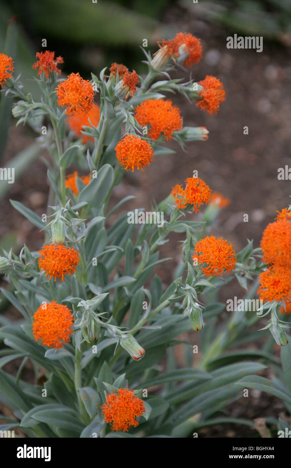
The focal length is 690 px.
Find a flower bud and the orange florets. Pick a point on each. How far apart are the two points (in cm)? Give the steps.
Flower bud: at (58, 232), depth ~ 40.8 cm
Orange florets: at (52, 325), depth ~ 40.8 cm
Gap across the image ~ 5.5 cm
Depth gap = 40.8 - 40.8 = 0.0 cm
Distance = sqrt(gap across the image**2 + depth gap**2) = sqrt(5.5**2 + 0.0**2) = 5.5 cm
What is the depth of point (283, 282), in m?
0.41
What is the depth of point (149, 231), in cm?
49.8
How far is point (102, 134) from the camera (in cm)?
44.7
